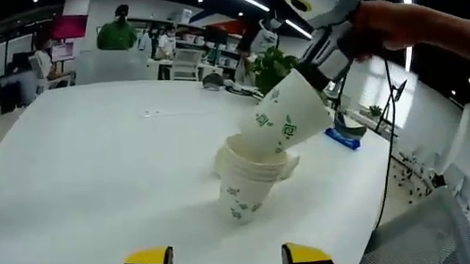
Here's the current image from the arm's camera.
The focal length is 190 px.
Query: How wide do my fingers need to spread to hold the paper cup at pixel 290,114? Give it in cm. Answer in a sentence.
Result: The breadth of the paper cup at pixel 290,114 is about 5.6 centimetres.
Query: Out of the potted plant at pixel 272,65 and the paper cup at pixel 290,114, which is closer in? Answer in a sentence.
Result: In the depth comparison of the potted plant at pixel 272,65 and the paper cup at pixel 290,114, the closer one is the paper cup.
Query: Estimate the true distance between the paper cup at pixel 290,114 and the potted plant at pixel 272,65. Give it in cm. Answer in a sentence.
Result: Measured in 3D, the distance from the paper cup at pixel 290,114 to the potted plant at pixel 272,65 is 67.9 centimetres.
